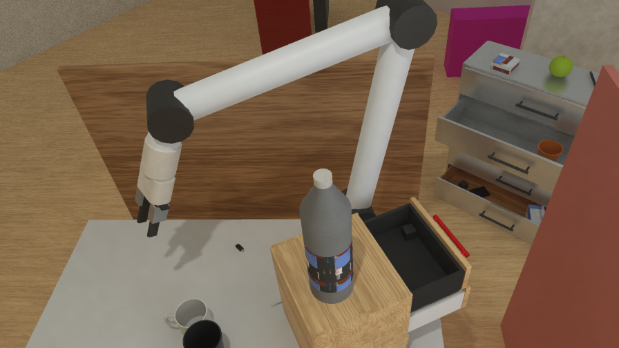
Input: Find the distance between the bottle at (327, 239) and the camera.
Output: It's about 32.0 inches away.
Input: Which is further into the scene, the spot at pixel (483, 275) or the spot at pixel (411, 41)?
Output: The spot at pixel (483, 275) is farther.
Input: Is the spot at pixel (377, 347) out past 30 inches from the camera? Reply YES or NO.
Output: YES
Input: Where along the depth axis is the spot at pixel (298, 333), counting from the camera?
Output: 43.0 inches, roughly.
Input: Depth estimate for the spot at pixel (204, 128), please.
Output: Roughly 60.2 inches from the viewpoint.
Input: Using depth, how far is the spot at pixel (377, 347) from the bottle at (327, 239)?
Output: My estimate is 14.6 inches.
Input: Roughly how far is the spot at pixel (204, 128) from the spot at pixel (298, 333) in the actual scene?
Output: The distance is about 28.7 inches.
